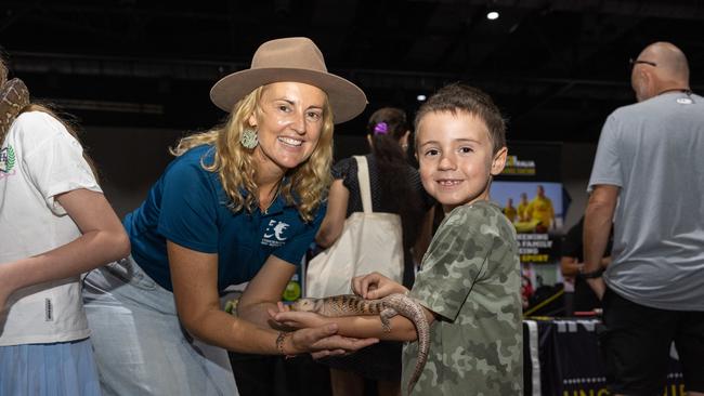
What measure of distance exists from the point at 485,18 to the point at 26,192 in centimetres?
932

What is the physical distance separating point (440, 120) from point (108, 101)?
1189 centimetres

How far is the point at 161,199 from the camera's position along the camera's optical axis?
2.09m

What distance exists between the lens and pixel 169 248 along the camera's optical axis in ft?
6.57

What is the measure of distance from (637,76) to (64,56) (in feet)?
30.1

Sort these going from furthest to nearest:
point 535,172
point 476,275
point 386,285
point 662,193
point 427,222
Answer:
point 535,172
point 427,222
point 662,193
point 386,285
point 476,275

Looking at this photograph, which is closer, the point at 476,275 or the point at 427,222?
the point at 476,275

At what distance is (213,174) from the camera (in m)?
2.06

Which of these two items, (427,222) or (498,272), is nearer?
(498,272)

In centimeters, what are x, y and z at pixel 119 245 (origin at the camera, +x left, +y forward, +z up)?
(61, 169, -12)

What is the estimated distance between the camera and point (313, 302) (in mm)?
2062

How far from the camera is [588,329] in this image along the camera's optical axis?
430 cm

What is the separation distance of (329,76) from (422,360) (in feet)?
3.22

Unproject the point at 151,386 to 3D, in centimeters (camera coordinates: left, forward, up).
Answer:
(63, 204, -59)

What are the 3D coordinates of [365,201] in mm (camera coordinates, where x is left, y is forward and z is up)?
(-73, 3479, -20)

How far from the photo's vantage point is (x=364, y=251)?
134 inches

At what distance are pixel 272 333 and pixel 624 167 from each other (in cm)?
203

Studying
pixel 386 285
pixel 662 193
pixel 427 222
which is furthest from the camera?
pixel 427 222

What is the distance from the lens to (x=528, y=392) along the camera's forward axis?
413 cm

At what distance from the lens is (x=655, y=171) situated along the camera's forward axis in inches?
120

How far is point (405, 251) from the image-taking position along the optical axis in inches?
139

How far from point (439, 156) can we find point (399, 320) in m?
0.51

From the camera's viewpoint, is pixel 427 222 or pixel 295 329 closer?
pixel 295 329
